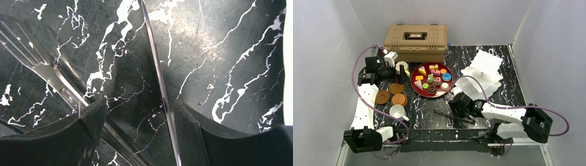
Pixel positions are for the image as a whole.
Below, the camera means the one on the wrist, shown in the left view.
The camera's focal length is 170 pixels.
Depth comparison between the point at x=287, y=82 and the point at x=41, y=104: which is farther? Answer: the point at x=41, y=104
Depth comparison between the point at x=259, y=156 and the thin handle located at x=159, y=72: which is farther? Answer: the thin handle located at x=159, y=72
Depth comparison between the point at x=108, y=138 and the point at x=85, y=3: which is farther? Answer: the point at x=108, y=138
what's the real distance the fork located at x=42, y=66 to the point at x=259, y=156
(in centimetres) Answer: 19.2 cm
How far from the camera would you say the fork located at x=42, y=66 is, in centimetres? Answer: 17.2 cm
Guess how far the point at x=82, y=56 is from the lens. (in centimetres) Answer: 16.8 cm
